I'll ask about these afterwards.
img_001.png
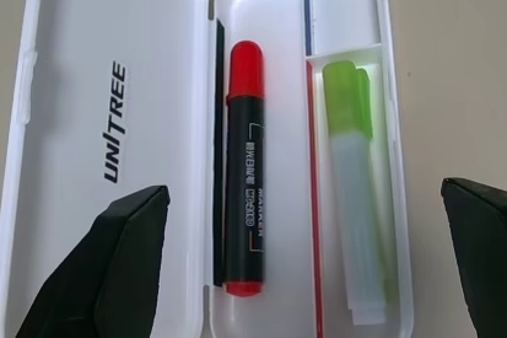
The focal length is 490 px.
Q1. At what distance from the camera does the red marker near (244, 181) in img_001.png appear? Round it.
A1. 22 centimetres

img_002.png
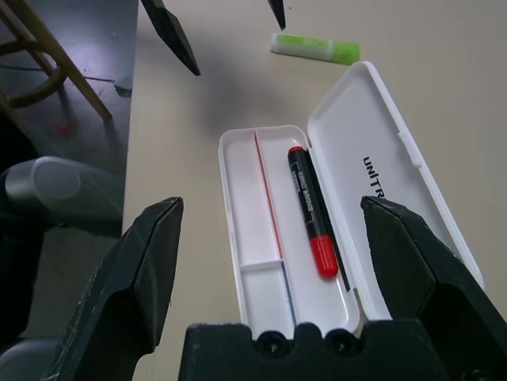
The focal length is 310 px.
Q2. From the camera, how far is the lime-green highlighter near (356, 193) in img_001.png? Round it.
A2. 20 centimetres

